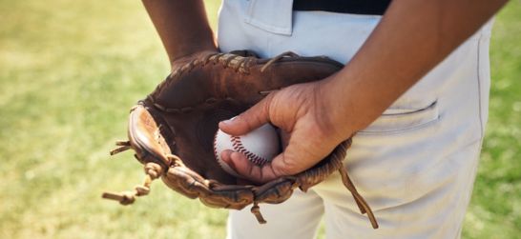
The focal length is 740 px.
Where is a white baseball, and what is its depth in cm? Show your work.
Position in the image: (248, 146)
Opposite edges: (214, 150), (278, 142)
Span in pixels = sqrt((278 - 214)**2 + (150 - 142)**2) = 64 px
Physical span ~ 7.4 cm
Depth = focal length * physical span / span in pixels = 740 * 7.4 / 64 = 85.6 cm
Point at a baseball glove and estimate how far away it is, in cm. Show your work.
Position in the image: (198, 117)
Opposite edges: (116, 144), (349, 138)
Span in pixels = sqrt((349 - 116)**2 + (144 - 138)**2) = 233 px
Physical span ~ 26.5 cm
Depth = focal length * physical span / span in pixels = 740 * 26.5 / 233 = 84.2 cm
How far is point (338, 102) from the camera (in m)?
0.68
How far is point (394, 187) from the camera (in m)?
0.78
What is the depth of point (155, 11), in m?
0.91
